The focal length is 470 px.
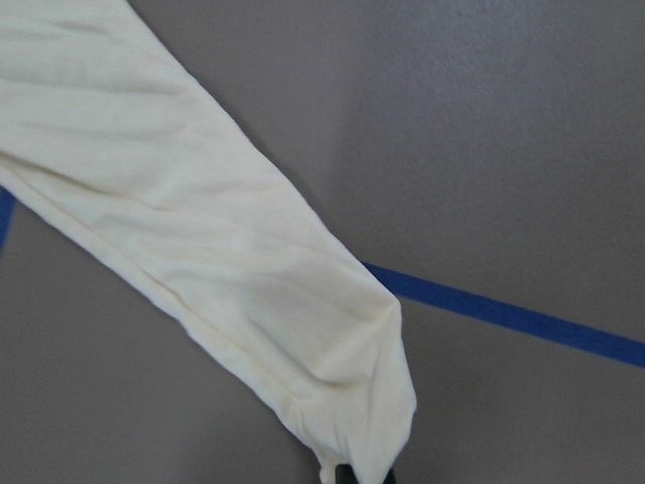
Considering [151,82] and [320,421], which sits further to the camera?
[151,82]

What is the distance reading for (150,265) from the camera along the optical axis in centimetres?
20.6

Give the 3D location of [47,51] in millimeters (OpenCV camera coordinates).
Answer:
(-129, -88, 217)

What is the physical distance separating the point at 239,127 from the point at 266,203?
0.131 ft

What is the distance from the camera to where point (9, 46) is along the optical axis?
21.9cm

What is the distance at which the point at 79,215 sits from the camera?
0.694 ft

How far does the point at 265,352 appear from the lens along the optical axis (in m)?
0.200

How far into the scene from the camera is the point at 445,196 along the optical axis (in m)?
0.202

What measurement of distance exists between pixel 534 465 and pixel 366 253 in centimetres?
11.3

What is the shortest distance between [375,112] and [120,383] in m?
0.171

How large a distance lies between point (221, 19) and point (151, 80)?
0.141 ft

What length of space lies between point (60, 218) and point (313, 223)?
0.385 feet

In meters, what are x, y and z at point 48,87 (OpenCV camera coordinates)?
(-0.129, -0.072, 0.218)

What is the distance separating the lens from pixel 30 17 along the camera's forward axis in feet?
0.720

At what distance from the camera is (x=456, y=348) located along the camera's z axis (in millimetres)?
200

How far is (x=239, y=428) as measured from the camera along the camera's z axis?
21.0 centimetres

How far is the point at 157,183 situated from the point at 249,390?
101mm

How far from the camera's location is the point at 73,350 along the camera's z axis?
0.725ft

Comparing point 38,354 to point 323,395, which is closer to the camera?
point 323,395

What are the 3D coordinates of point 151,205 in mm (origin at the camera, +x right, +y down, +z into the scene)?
(-76, -16, 207)
